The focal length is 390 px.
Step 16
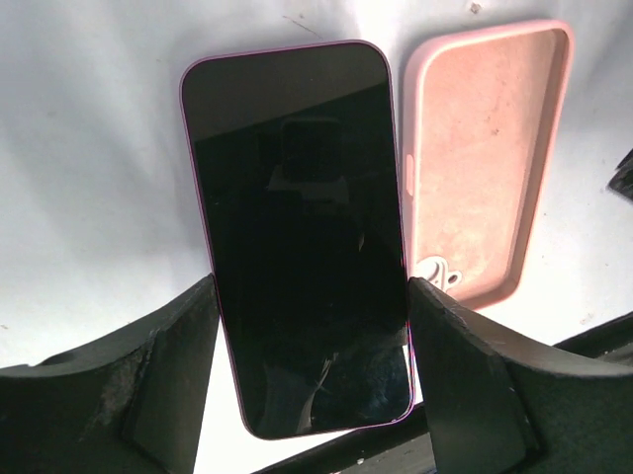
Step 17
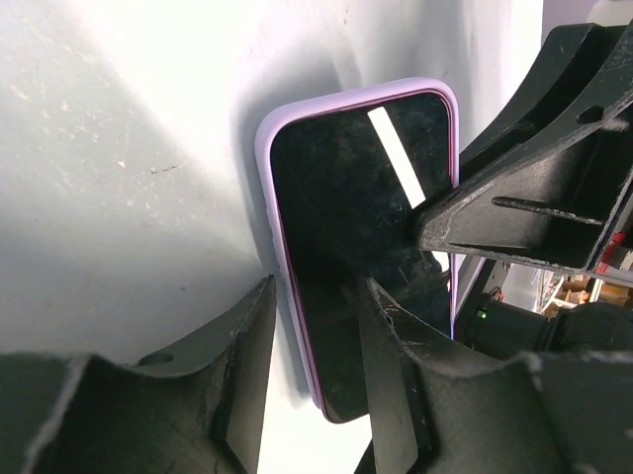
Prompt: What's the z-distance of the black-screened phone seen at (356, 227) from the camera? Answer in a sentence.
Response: The estimated depth of the black-screened phone seen at (356, 227) from the camera is 14.7 cm.

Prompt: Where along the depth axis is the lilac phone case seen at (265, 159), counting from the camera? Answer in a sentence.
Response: From the viewpoint of this photo, the lilac phone case seen at (265, 159) is 12.4 cm away.

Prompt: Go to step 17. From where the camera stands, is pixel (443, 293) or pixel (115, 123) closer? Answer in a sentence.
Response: Looking at pixel (443, 293) and pixel (115, 123), what sits nearer the lens is pixel (115, 123).

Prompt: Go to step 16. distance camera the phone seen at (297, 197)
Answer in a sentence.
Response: Seen from the camera, the phone seen at (297, 197) lies at a depth of 13.8 cm.

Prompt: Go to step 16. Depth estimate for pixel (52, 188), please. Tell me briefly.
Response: Pixel (52, 188) is at a depth of 13.6 cm.

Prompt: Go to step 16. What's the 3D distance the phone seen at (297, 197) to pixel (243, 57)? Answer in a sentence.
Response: As the crow flies, the phone seen at (297, 197) to pixel (243, 57) is 5.0 cm.

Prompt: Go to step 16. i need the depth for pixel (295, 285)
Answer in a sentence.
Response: Seen from the camera, pixel (295, 285) lies at a depth of 14.5 cm.

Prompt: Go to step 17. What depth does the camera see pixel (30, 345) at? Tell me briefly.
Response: Pixel (30, 345) sits 9.1 cm from the camera.

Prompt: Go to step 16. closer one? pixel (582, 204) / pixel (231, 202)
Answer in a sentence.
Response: Of pixel (582, 204) and pixel (231, 202), the camera is closer to pixel (231, 202).

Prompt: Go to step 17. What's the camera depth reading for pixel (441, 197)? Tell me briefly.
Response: The distance between the lens and pixel (441, 197) is 15.7 cm.

